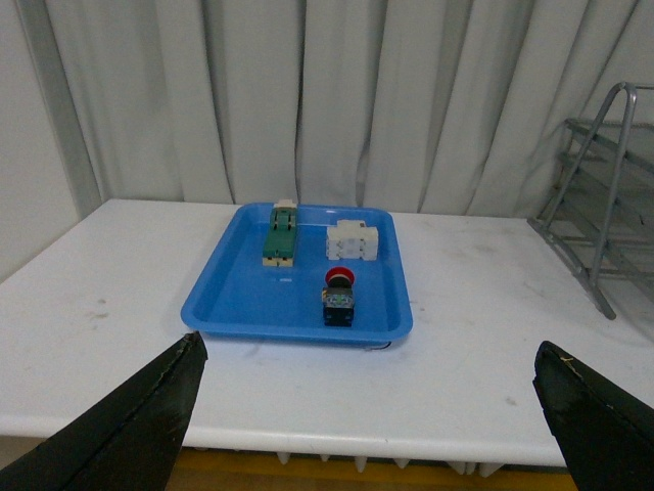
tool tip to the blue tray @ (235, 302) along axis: 34.0 cm
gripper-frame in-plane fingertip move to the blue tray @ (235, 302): left 12.4 cm, down 24.6 cm
